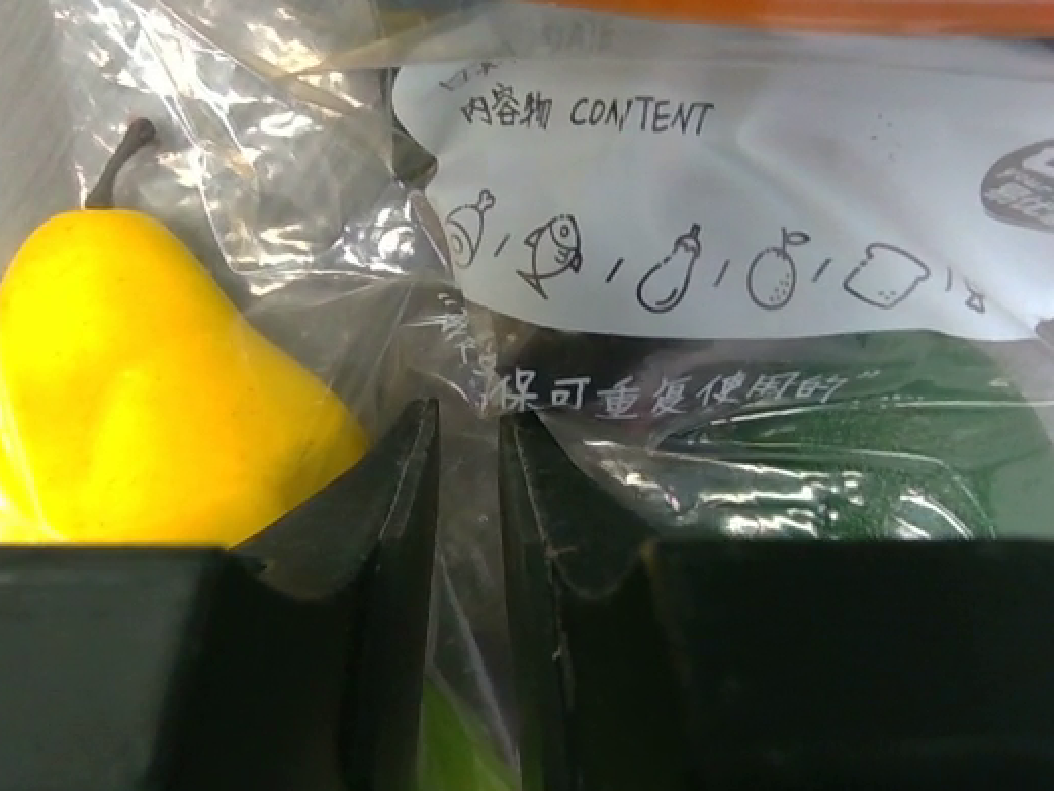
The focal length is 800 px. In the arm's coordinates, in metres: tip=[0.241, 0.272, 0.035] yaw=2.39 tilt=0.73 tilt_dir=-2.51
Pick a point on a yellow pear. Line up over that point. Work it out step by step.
Yellow pear: pixel (126, 411)
Where the gripper would land: (455, 404)
Gap right in the picture ≈ -0.056 m
Gap up in the picture ≈ 0.008 m
Picture right, in the arm's axes = (cos(yaw), sin(yaw)) = (cos(2.39), sin(2.39)) = (-0.731, 0.683)
Picture up, in the arm's axes = (-sin(yaw), cos(yaw)) = (-0.683, -0.731)
Move = gap right * picture right + gap up * picture up = -0.056 * (-0.731, 0.683) + 0.008 * (-0.683, -0.731) = (0.035, -0.044) m
Target = tip + move = (0.241, 0.272) + (0.035, -0.044) = (0.276, 0.228) m
Length of the move = sqrt(0.035^2 + (-0.044)^2) = 0.056 m
Lined up to begin with (within 0.02 m)? 0.056 >= 0.02, so no
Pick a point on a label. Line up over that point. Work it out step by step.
Label: pixel (785, 199)
Where the gripper would land: (455, 404)
Gap right in the picture ≈ 0.040 m
Gap up in the picture ≈ 0.041 m
Picture right, in the arm's axes = (cos(yaw), sin(yaw)) = (cos(2.39), sin(2.39)) = (-0.731, 0.683)
Picture up, in the arm's axes = (-sin(yaw), cos(yaw)) = (-0.683, -0.731)
Move = gap right * picture right + gap up * picture up = 0.040 * (-0.731, 0.683) + 0.041 * (-0.683, -0.731) = (-0.057, -0.003) m
Target = tip + move = (0.241, 0.272) + (-0.057, -0.003) = (0.184, 0.269) m
Length of the move = sqrt((-0.057)^2 + (-0.003)^2) = 0.057 m
Lined up to begin with (within 0.02 m)? 0.057 >= 0.02, so no
